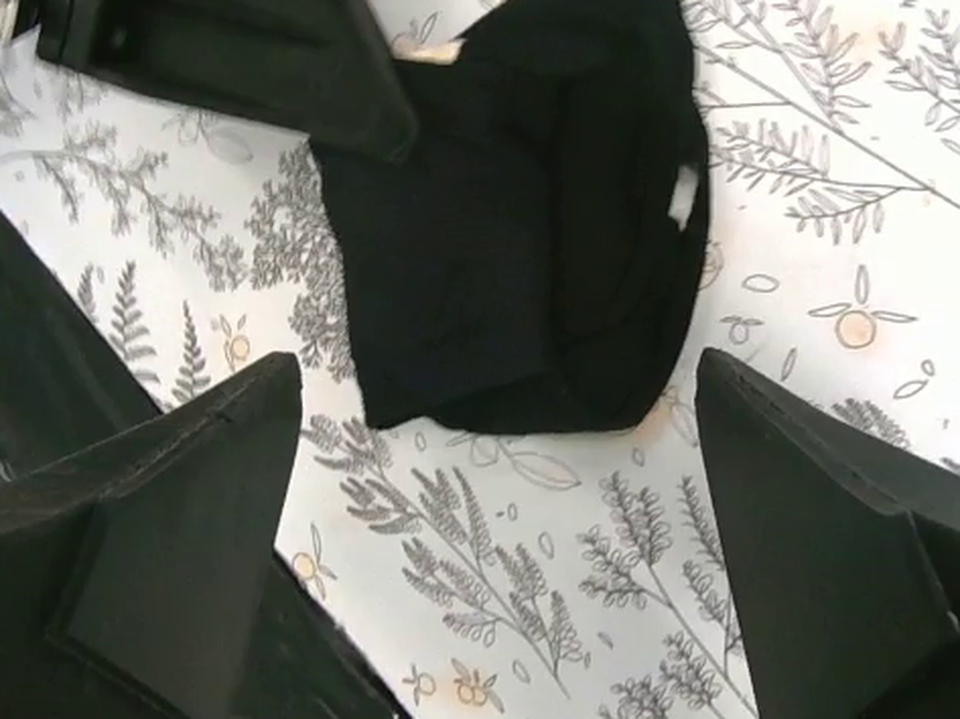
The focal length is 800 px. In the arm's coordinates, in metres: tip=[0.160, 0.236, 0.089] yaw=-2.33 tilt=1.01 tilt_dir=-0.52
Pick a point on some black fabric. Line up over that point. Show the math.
Black fabric: at (520, 271)
Spot straight below the gripper: (590, 364)
Error right in the image ≈ -0.016 m
Error up in the image ≈ 0.024 m
Image right, in the arm's axes = (cos(yaw), sin(yaw)) = (cos(-2.33), sin(-2.33)) = (-0.688, -0.725)
Image up, in the arm's axes = (-sin(yaw), cos(yaw)) = (0.725, -0.688)
Move = error right × image right + error up × image up = -0.016 × (-0.688, -0.725) + 0.024 × (0.725, -0.688) = (0.028, -0.005) m
New position = tip + move = (0.160, 0.236) + (0.028, -0.005) = (0.188, 0.231) m
Length of the move = √(0.028² + (-0.005)²) = 0.028 m
Lined up already (within 0.02 m)? 0.028 ≥ 0.02, so no
